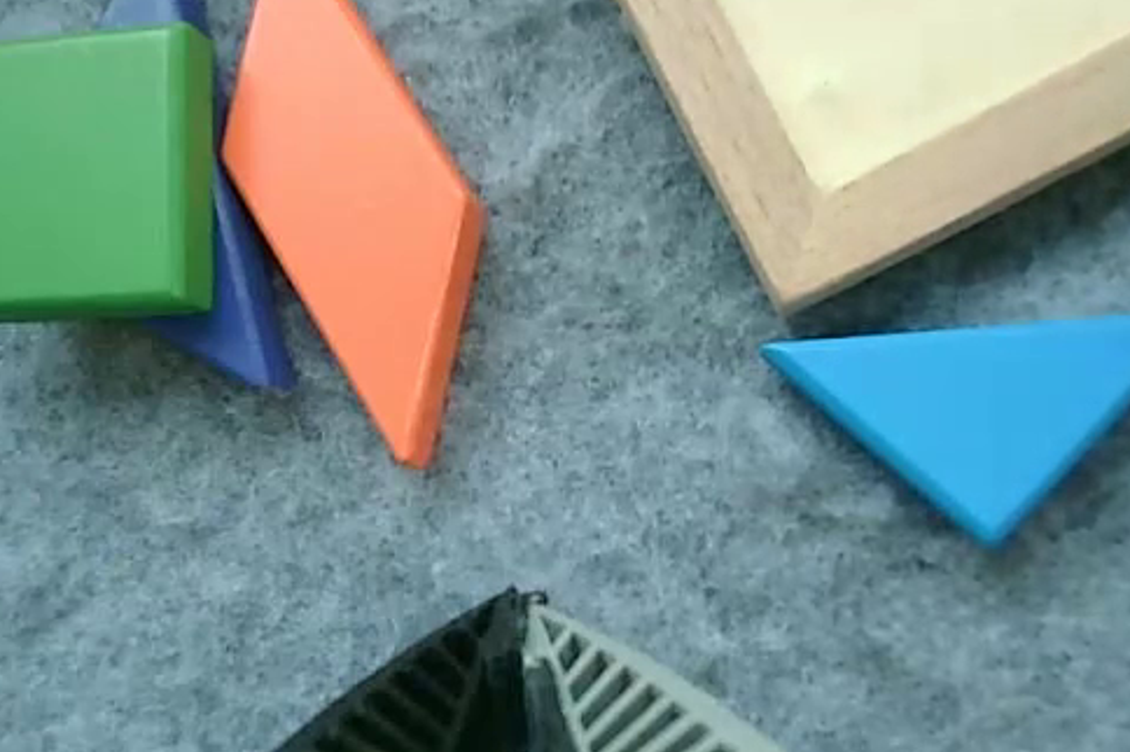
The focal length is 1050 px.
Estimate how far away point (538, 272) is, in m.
0.132
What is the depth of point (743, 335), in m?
0.127
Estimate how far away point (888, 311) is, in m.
0.124
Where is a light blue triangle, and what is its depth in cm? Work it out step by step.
Pixel: (993, 391)
Opposite edges: (985, 324), (1002, 541)
Size in pixels = sqrt((1002 - 985)^2 + (541 - 324)^2) = 218 px
True size ≈ 2.3 cm
Depth = focal length * true size / size in pixels = 1050 * 2.3 / 218 = 11.1 cm
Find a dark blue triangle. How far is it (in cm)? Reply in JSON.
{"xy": [227, 307], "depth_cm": 13.2}
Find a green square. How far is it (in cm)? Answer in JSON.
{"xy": [66, 171], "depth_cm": 12.8}
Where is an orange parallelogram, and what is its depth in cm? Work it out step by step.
Pixel: (351, 216)
Opposite edges: (264, 240), (437, 137)
Size in pixels = sqrt((437 - 264)^2 + (240 - 137)^2) = 201 px
True size ≈ 2.5 cm
Depth = focal length * true size / size in pixels = 1050 * 2.5 / 201 = 13.1 cm
